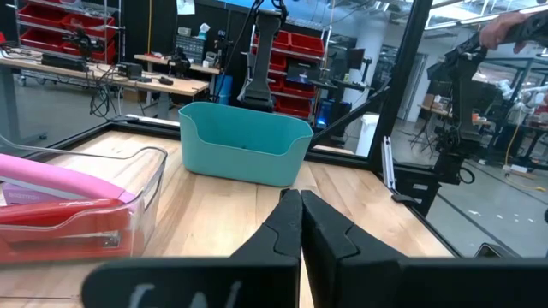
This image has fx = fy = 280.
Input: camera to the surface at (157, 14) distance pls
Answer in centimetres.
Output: ~413.2 centimetres
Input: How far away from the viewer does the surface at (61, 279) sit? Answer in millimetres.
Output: ~279 millimetres
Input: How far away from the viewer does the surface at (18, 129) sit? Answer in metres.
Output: ~2.579 metres
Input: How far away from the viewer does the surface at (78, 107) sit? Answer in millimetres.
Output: ~3604 millimetres
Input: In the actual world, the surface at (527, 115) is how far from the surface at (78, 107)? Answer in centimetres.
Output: ~670.0 centimetres
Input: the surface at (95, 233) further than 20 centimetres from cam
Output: Yes
